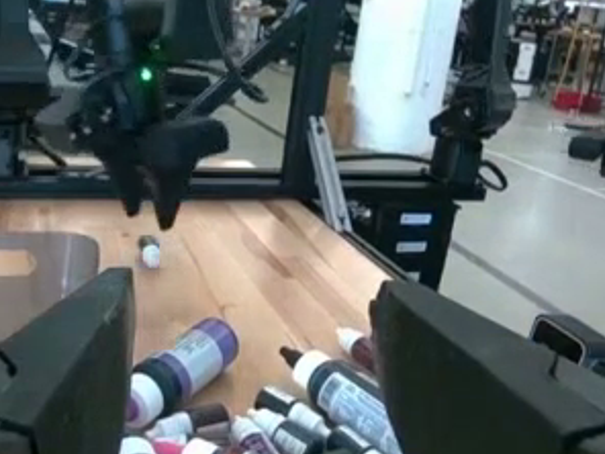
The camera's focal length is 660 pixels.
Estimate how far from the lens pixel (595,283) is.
317.7 centimeters
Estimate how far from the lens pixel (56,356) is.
7.1 centimeters
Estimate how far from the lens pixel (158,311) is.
54.4 centimeters
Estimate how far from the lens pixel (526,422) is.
7.1 centimeters
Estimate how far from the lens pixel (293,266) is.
67.5 centimeters
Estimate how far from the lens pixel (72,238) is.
44.7 centimeters
